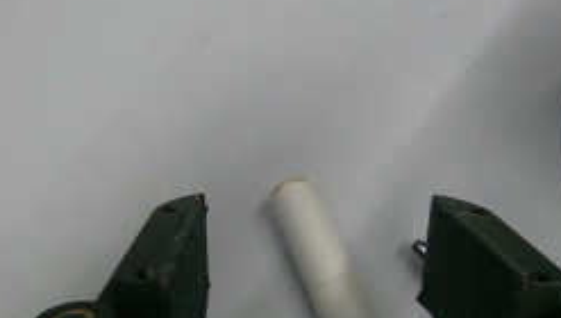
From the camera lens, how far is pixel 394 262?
0.132 m

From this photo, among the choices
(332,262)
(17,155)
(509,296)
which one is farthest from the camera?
(17,155)

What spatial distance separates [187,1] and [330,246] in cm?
9.6

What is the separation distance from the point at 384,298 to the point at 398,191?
0.031 m

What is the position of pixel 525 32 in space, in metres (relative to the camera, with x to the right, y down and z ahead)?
(0.080, -0.041, 0.165)

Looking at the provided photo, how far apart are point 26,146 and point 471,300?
0.126 meters

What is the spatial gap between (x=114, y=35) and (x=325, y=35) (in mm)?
68

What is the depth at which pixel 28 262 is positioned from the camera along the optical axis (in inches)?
5.08

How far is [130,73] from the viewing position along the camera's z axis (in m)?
0.155

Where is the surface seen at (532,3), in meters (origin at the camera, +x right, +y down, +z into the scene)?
(0.084, -0.052, 0.170)

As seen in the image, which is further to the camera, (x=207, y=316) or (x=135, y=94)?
(x=135, y=94)

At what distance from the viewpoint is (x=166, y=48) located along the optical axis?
0.159 metres

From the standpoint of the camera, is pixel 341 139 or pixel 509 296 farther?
pixel 341 139

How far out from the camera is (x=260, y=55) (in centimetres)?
15.9

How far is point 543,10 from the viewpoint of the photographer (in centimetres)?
16.9

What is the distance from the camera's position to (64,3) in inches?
6.53

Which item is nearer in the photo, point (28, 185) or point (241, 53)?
point (28, 185)

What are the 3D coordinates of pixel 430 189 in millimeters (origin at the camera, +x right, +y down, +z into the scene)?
(43, 9, 141)

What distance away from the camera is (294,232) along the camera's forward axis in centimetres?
12.6

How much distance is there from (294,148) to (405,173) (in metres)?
0.033

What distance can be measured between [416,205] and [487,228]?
0.178ft

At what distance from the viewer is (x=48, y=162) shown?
5.57 inches

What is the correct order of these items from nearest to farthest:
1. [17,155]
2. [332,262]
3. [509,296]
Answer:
[509,296] < [332,262] < [17,155]
